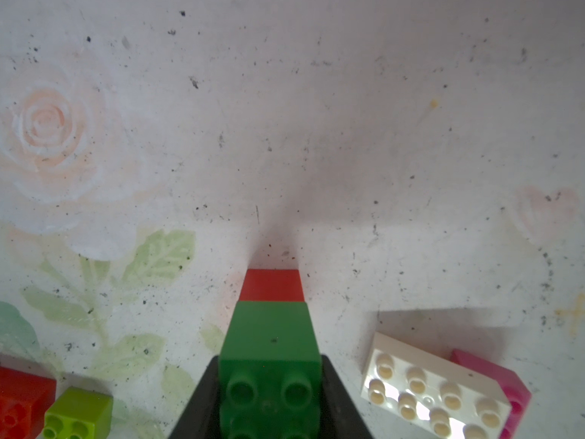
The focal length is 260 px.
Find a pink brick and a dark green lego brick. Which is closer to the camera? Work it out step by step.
Pink brick: pixel (518, 395), depth: about 13.6 cm
Dark green lego brick: pixel (271, 370), depth: about 7.8 cm
Comparison: 7.8 < 13.6
Closer: dark green lego brick
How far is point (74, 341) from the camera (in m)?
0.172
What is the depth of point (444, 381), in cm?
13.5
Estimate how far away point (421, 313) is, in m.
0.159
